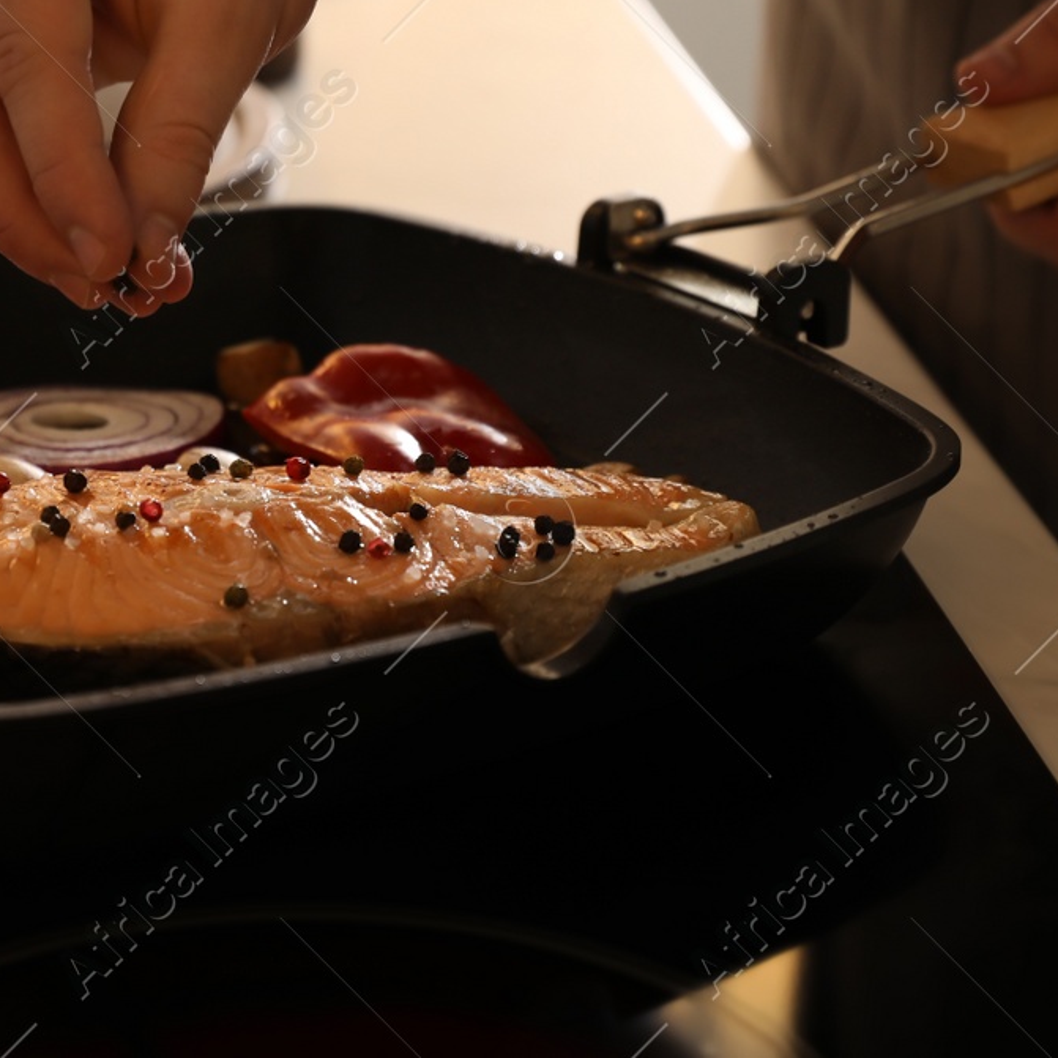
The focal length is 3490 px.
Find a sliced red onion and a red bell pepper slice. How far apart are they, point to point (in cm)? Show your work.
Sliced red onion: at (63, 428), depth ≈ 81.3 cm
Red bell pepper slice: at (393, 413), depth ≈ 80.5 cm
Offset across the image ≈ 7.7 cm
Depth offset = 81.3 − 80.5 = 0.8 cm
Straight-line distance = √(offset across the image² + depth offset²) = √(7.7² + 0.8²) = 7.7 cm
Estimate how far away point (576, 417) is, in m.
0.83
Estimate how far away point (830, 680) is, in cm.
73.5
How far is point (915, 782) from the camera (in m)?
0.70
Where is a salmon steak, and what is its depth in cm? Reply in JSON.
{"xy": [267, 562], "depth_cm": 71.2}
